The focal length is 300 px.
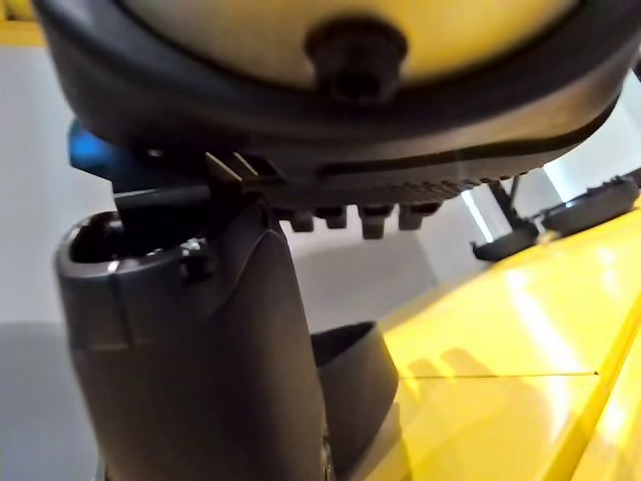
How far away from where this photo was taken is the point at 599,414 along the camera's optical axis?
97 millimetres

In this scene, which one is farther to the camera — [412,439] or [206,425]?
[412,439]

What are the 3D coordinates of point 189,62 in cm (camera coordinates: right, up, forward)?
(-2.2, 2.9, 4.8)

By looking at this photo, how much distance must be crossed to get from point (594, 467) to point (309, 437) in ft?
0.260

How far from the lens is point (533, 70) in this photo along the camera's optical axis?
4.8 centimetres

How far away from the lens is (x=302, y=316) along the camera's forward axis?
2.84 inches

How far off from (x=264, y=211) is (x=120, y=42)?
0.035 metres

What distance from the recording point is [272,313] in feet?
0.197

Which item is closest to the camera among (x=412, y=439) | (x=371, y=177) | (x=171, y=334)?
(x=171, y=334)

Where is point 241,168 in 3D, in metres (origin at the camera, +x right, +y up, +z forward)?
(-0.018, 0.016, 0.063)

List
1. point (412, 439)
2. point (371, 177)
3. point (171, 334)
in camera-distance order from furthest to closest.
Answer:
point (412, 439) → point (371, 177) → point (171, 334)

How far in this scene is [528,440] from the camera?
99 mm

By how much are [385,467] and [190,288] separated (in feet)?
0.363

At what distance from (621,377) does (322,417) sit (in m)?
0.111

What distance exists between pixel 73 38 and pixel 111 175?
0.070 feet

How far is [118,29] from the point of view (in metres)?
0.044

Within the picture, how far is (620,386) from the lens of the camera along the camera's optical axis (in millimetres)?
103

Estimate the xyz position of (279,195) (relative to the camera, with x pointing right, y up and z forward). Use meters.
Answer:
(-0.011, 0.012, 0.074)

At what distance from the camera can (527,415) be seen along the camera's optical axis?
0.111m

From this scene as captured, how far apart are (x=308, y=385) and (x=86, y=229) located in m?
0.057

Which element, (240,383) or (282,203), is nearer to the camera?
(240,383)

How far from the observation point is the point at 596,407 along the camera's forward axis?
0.100m
